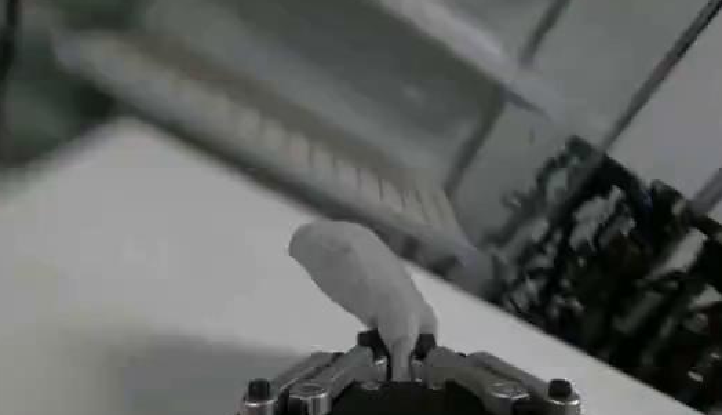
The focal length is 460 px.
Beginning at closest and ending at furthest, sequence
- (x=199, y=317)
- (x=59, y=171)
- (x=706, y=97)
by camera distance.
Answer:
(x=199, y=317) → (x=59, y=171) → (x=706, y=97)

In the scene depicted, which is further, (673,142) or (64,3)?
(673,142)

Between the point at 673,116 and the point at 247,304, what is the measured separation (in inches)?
69.25

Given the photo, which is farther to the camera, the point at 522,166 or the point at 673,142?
the point at 673,142

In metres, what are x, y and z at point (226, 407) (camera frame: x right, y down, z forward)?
(-0.089, 0.132, 0.295)

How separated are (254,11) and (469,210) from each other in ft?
2.519

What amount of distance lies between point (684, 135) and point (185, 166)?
70.23 inches

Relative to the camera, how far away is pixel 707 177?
68.04 inches

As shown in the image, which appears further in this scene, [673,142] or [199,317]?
[673,142]

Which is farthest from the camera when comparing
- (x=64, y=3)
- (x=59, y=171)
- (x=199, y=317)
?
(x=64, y=3)

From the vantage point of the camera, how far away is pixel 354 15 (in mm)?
1154

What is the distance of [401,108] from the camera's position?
1262 mm

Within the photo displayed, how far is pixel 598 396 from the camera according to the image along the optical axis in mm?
601

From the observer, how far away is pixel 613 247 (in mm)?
1225

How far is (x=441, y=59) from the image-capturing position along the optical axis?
121.9 cm

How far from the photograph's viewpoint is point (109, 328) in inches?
11.72

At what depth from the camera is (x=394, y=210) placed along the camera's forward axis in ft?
3.201

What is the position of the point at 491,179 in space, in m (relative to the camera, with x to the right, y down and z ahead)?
(0.374, -0.078, 1.305)

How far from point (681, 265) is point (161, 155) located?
1579mm

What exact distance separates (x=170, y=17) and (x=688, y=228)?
1.626 m

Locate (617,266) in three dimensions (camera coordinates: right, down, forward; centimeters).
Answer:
(72.6, 16.8, 126.0)

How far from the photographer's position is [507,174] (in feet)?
4.328

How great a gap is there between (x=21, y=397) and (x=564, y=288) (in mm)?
1271
